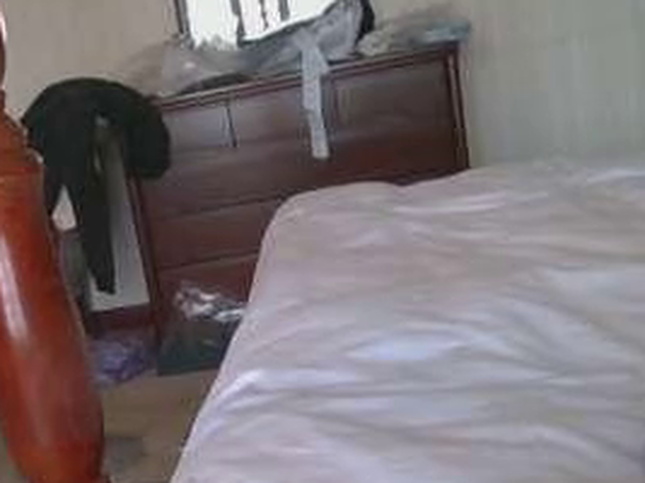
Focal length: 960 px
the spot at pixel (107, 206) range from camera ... 3.38m.
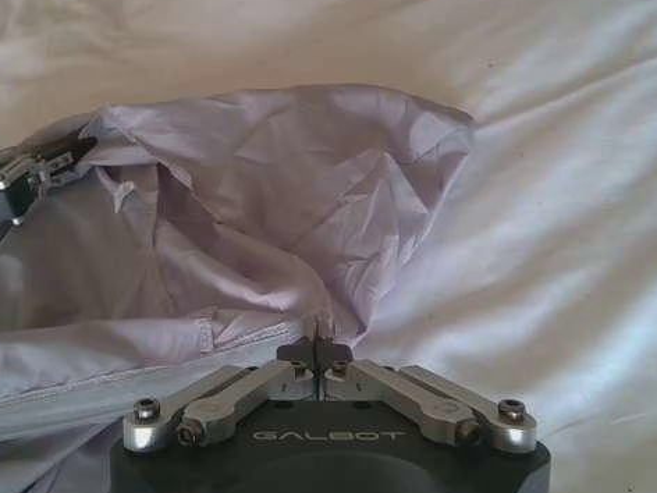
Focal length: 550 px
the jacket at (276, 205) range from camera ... 0.36m.
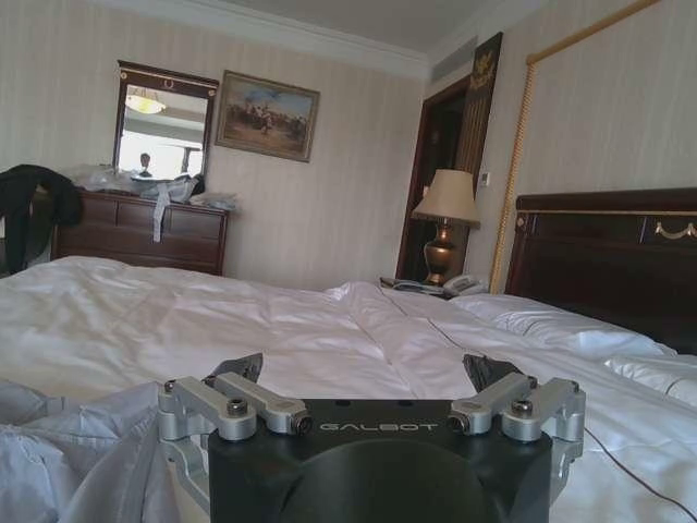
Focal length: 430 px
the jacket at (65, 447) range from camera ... 0.44m.
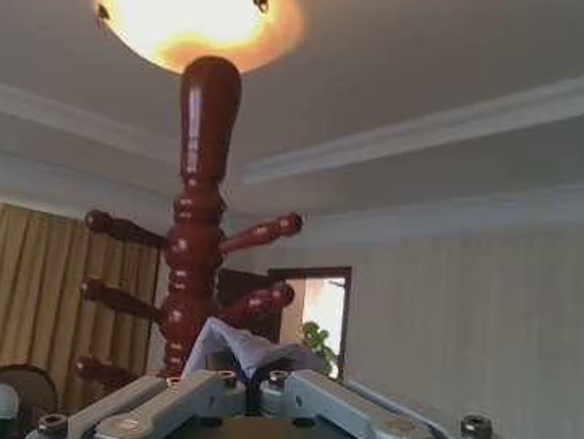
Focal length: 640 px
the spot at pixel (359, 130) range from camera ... 3.48m.
